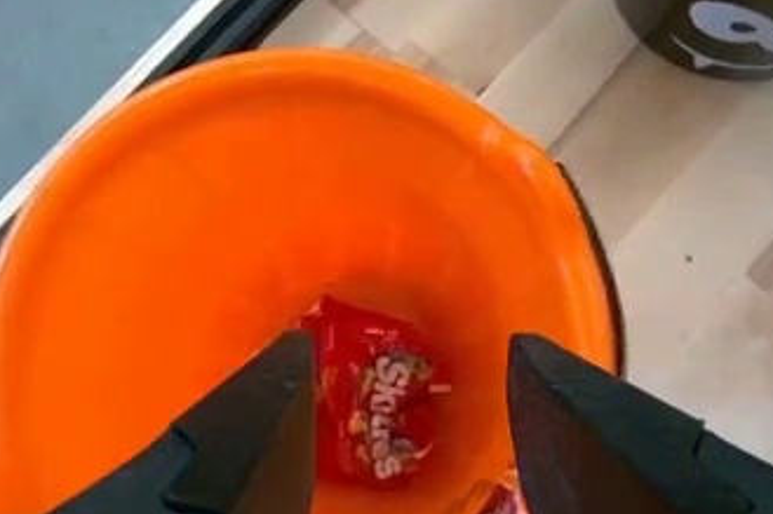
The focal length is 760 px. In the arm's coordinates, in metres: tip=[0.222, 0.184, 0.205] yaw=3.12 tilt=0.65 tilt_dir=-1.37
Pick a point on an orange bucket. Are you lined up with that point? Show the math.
Orange bucket: pixel (269, 205)
Where the gripper would land if it went straight down: (456, 422)
Gap right in the image ≈ -0.063 m
Gap up in the image ≈ 0.075 m
Image right, in the arm's axes = (cos(yaw), sin(yaw)) = (cos(3.12), sin(3.12)) = (-1.000, 0.022)
Image up, in the arm's axes = (-sin(yaw), cos(yaw)) = (-0.022, -1.000)
Move = gap right · image right + gap up · image up = -0.063 · (-1.000, 0.022) + 0.075 · (-0.022, -1.000) = (0.061, -0.076) m
Target = tip + move = (0.222, 0.184) + (0.061, -0.076) = (0.283, 0.108) m
Distance to move = √(0.061² + (-0.076)²) = 0.097 m
Lined up (within 0.02 m)? 0.097 ≥ 0.02, so no
